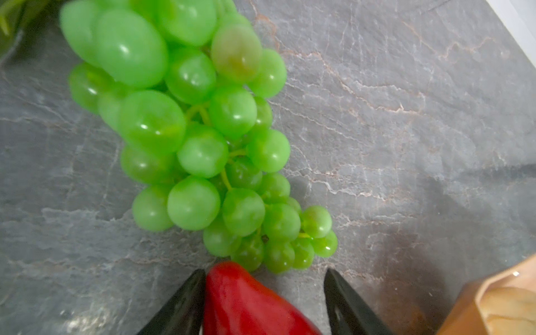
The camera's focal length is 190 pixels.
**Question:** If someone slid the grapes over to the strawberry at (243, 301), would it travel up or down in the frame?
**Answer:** down

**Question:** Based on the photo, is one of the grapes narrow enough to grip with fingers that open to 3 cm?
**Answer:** Yes

